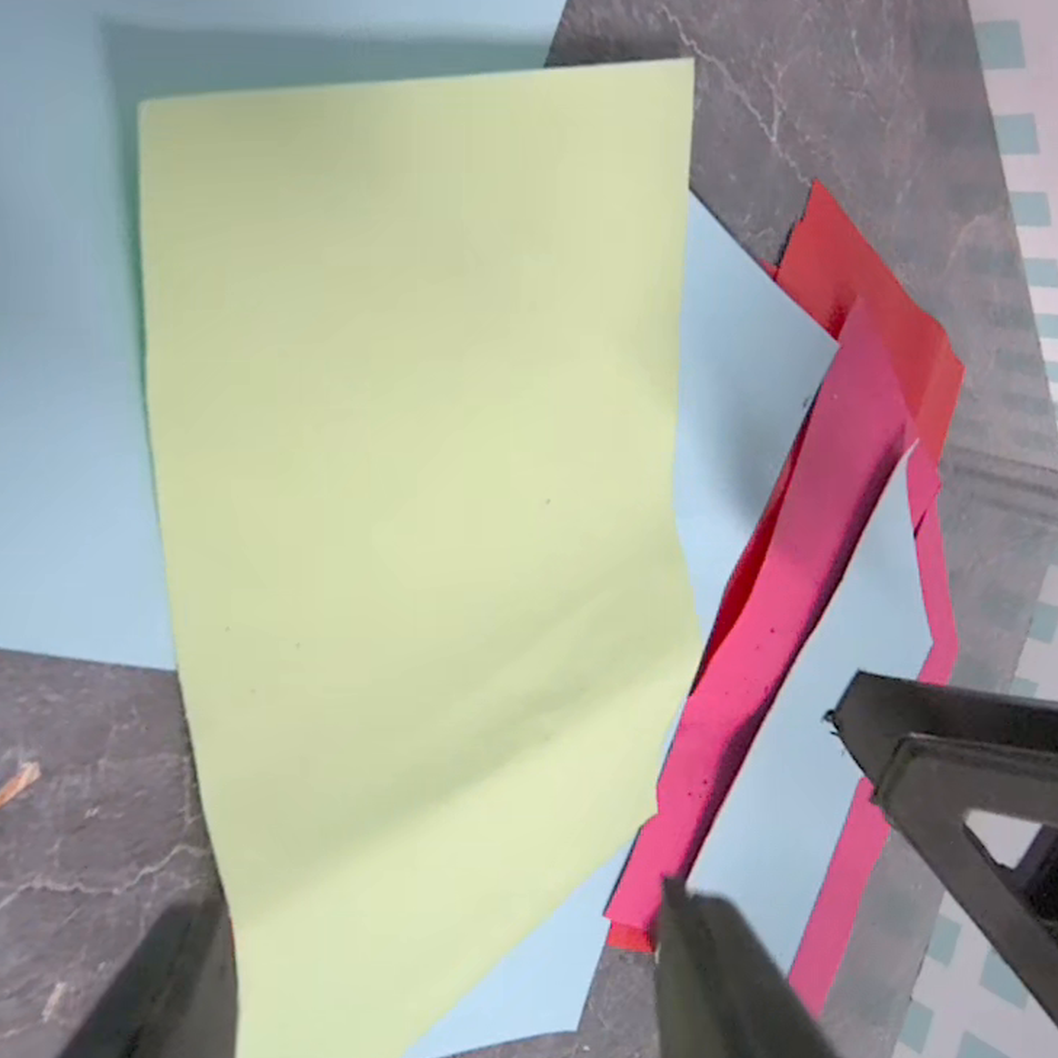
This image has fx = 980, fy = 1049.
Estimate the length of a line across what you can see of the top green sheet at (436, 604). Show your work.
Real size ≈ 20.3 cm
Edge pixels: (413, 81), (454, 1000)
Size in the image = √((454 - 413)² + (1000 - 81)²) = 920 px
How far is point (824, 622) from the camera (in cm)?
36.9
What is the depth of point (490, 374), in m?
0.205
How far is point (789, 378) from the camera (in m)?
0.311
